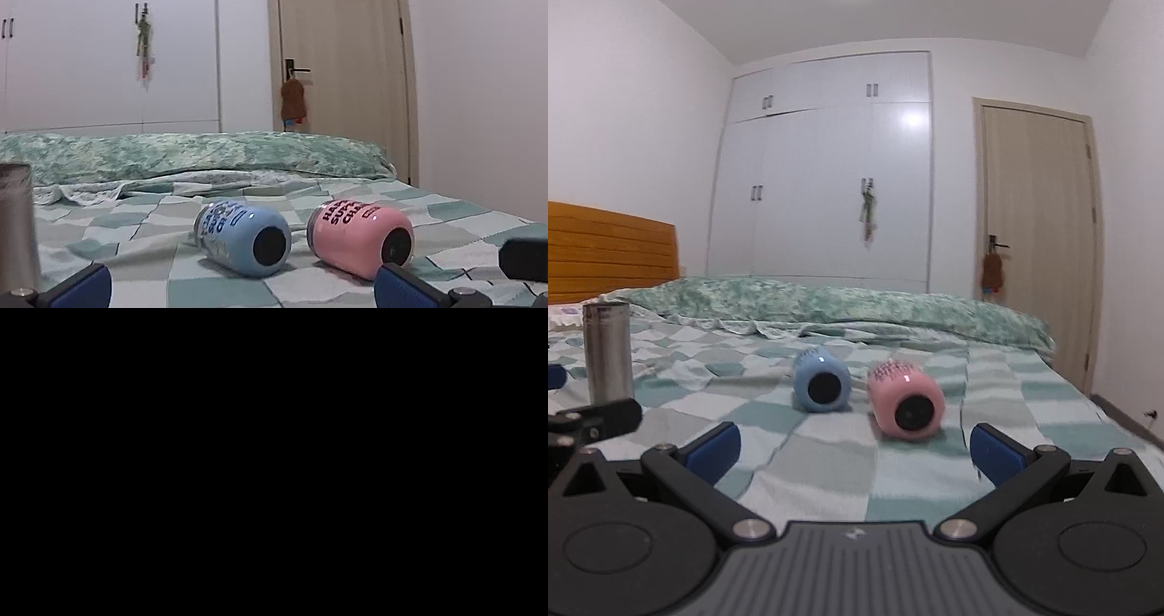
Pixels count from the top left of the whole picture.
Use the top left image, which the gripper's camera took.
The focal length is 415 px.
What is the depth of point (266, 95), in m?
2.284
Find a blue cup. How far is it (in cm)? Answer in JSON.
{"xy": [243, 238], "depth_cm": 43.3}
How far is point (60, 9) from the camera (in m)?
2.120
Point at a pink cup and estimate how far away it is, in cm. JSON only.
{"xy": [360, 238], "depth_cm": 39.6}
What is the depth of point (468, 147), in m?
1.954
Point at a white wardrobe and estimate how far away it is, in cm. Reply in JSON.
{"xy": [91, 6], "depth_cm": 214.0}
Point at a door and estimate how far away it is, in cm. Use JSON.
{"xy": [340, 34], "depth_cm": 231.2}
